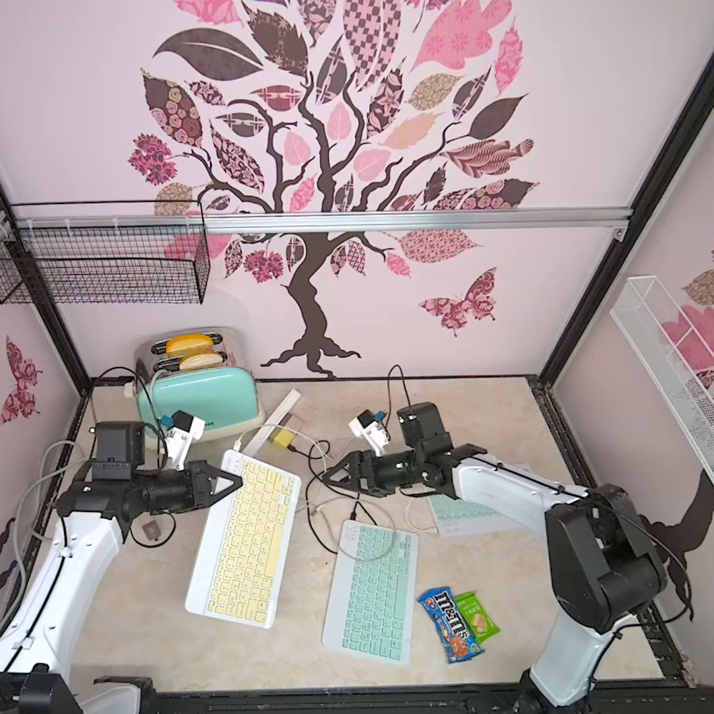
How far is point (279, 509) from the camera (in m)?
0.80
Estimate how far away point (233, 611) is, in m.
0.71
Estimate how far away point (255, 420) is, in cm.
111.3
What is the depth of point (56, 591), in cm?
47.0
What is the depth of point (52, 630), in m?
0.44
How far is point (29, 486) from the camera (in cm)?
103.3
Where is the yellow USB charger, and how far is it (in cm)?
(281, 437), 108.9 cm
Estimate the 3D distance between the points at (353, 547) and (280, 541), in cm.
20.4
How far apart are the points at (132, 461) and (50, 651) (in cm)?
26.5
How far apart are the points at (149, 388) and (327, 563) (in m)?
0.49
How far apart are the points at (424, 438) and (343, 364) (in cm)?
52.0
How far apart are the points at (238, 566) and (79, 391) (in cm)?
75.6
